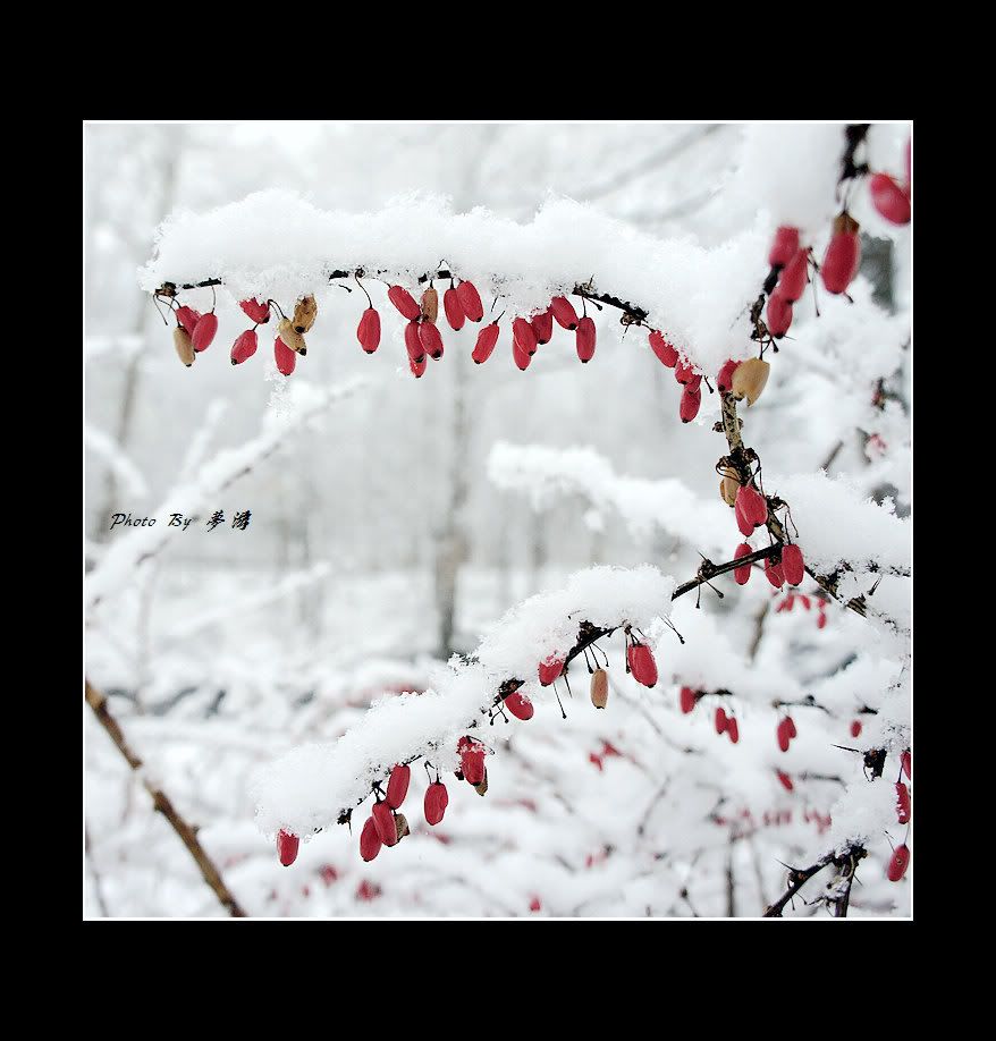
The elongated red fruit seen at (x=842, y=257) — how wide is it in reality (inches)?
0.2 in
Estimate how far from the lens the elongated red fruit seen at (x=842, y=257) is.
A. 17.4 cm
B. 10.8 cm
B. 10.8 cm
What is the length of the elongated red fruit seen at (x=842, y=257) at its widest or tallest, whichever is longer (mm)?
11 mm
